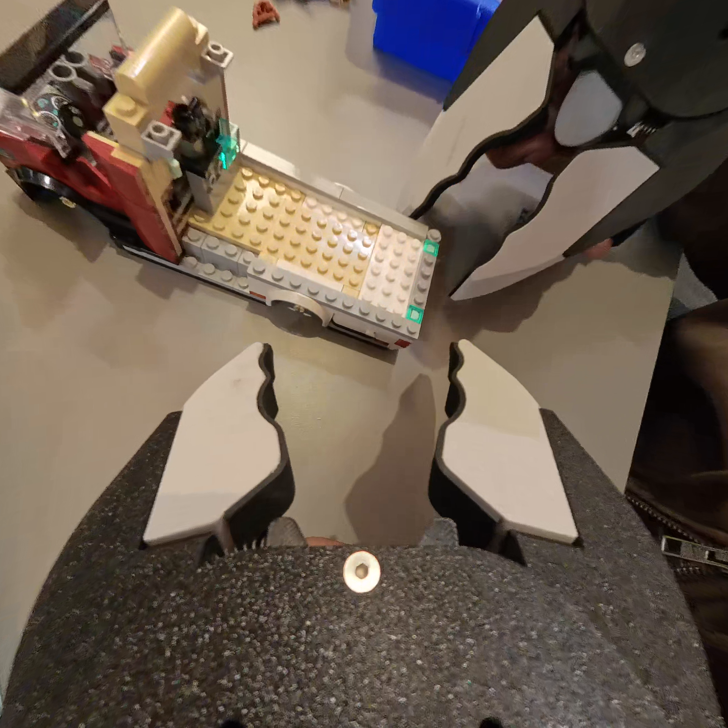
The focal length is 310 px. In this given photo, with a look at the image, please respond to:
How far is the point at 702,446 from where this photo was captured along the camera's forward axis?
0.181 m

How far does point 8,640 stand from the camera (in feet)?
0.327

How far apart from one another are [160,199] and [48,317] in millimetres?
71

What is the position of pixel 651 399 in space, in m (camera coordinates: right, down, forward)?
(0.215, 0.026, 0.229)

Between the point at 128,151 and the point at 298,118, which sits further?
the point at 298,118

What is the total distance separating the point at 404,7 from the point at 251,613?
30.6cm

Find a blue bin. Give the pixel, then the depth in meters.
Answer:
(425, 35), 0.208 meters

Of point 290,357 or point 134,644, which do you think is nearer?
point 134,644

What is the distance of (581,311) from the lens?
8.51 inches

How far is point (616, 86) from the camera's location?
0.388ft

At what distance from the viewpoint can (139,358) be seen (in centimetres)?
13.1

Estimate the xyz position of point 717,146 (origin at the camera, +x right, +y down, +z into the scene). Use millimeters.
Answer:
(125, -77, 108)

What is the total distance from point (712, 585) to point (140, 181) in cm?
29.1

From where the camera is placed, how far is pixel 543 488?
2.62 inches

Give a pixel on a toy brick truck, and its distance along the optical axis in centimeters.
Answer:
(299, 236), 14.6 centimeters

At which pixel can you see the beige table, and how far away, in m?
[118, 374], 0.127 m

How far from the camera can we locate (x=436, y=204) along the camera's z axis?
0.203 meters

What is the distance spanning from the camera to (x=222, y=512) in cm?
6.2

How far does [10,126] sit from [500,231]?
24.0 centimetres

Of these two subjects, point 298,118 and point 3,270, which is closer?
point 3,270
